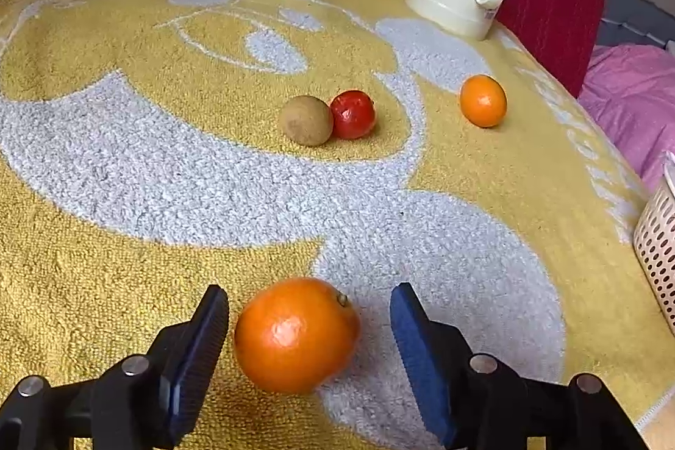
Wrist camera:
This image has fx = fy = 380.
> Looking at the picture, is the red tomato at (351, 108) down or up from the orange at (297, 333)? Just say which.
(A) down
(B) up
B
> For the yellow towel at (63, 158) to end up at the orange at (297, 333), does it shift right or left?
(A) right
(B) left
A
> The yellow towel at (63, 158) stays where it is. Does the kiwi need to be moved left or right to reach it?
(A) right
(B) left
B
> If the robot picked up the orange at (297, 333) and carried it to the kiwi, would that object end up farther from the camera or closer to it than where it started?
(A) closer
(B) farther
B
> To bring the yellow towel at (63, 158) to the red tomato at (351, 108), should the robot move it toward the left or the right side of the image?
(A) right
(B) left
A
> Would a finger opening of 0.049 meters be wide enough for the kiwi?
(A) No
(B) Yes
B
> Considering only the vertical axis of the image, is the kiwi down or up from the orange at (297, 333)?
(A) down
(B) up
B
